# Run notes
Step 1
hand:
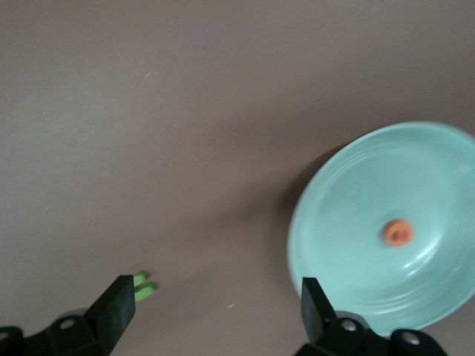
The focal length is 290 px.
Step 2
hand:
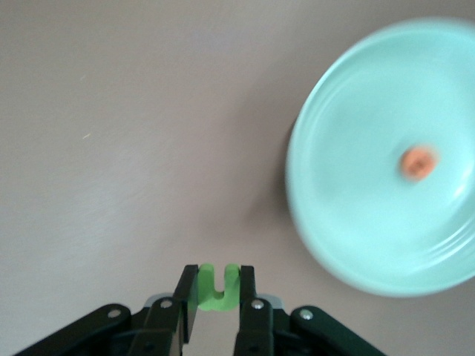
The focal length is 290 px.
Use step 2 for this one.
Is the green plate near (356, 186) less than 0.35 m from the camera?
Yes.
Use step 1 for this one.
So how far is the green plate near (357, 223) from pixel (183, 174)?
0.162 m.
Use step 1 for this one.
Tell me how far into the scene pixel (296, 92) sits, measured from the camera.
0.238 m.
